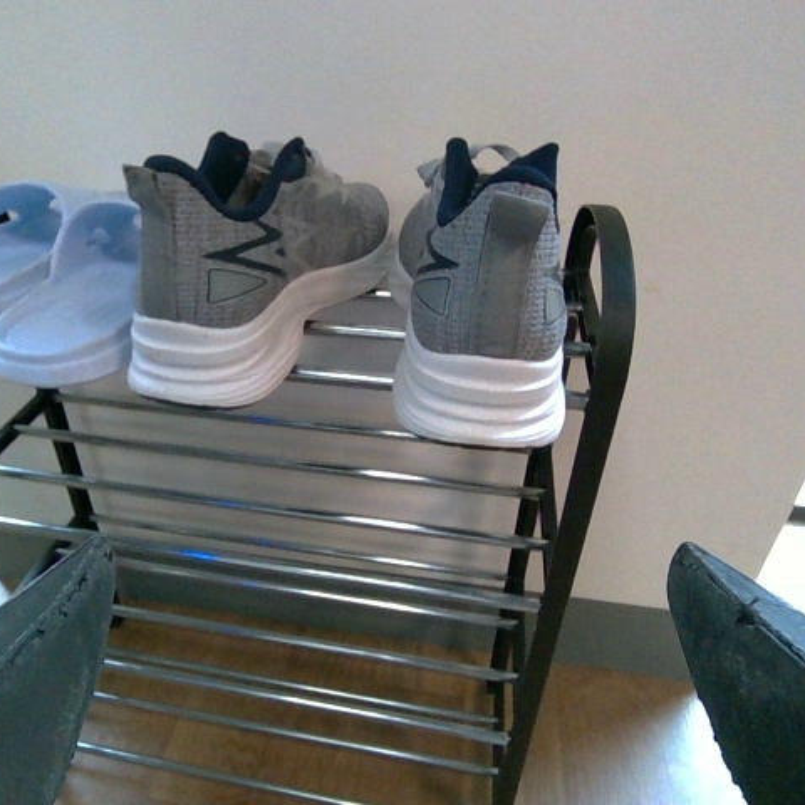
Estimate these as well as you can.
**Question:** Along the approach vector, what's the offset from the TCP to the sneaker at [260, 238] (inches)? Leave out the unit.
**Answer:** 10.2

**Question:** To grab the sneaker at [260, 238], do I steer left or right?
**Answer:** left

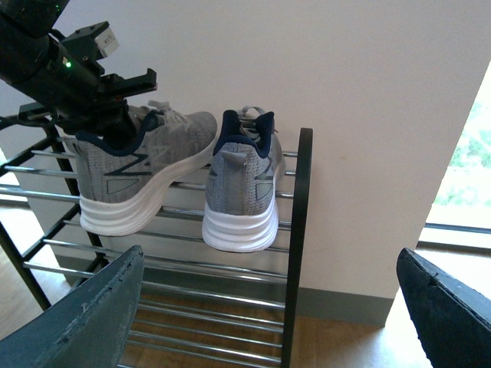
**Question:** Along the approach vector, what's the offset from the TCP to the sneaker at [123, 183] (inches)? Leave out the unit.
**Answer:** 8.2

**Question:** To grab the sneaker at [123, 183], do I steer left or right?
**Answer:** left

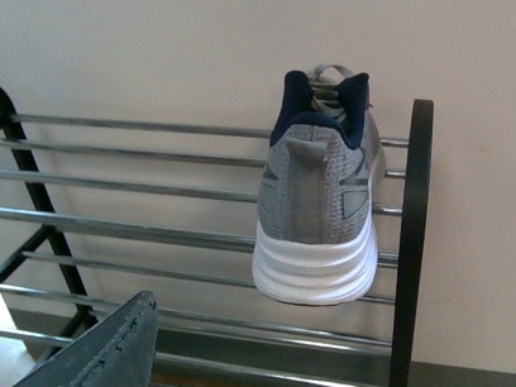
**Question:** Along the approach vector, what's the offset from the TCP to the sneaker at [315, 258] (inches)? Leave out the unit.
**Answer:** 7.0

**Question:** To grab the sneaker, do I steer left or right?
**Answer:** left

